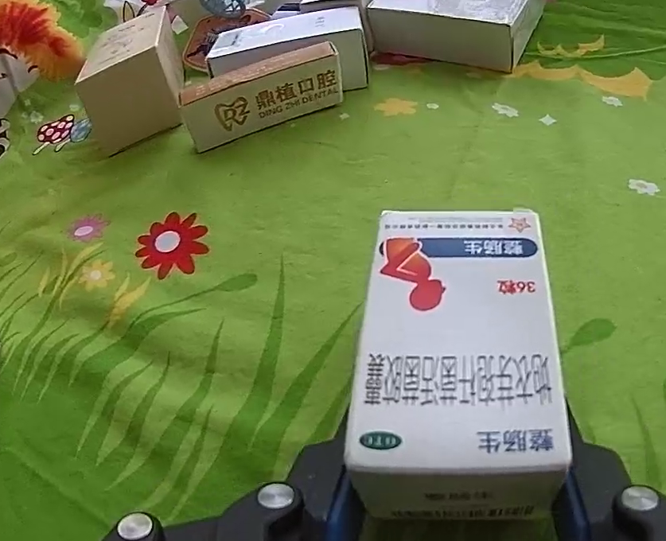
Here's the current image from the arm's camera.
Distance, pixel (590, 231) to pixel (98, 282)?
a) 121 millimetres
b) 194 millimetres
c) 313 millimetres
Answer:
b)
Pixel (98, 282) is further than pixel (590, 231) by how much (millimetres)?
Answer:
33 millimetres
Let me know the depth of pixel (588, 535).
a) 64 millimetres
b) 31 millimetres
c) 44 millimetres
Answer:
a)
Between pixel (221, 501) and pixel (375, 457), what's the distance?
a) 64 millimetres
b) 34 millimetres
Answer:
a)
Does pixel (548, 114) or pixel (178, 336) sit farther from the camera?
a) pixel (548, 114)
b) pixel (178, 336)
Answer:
a)
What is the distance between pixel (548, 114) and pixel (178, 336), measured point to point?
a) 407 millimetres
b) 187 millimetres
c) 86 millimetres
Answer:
b)
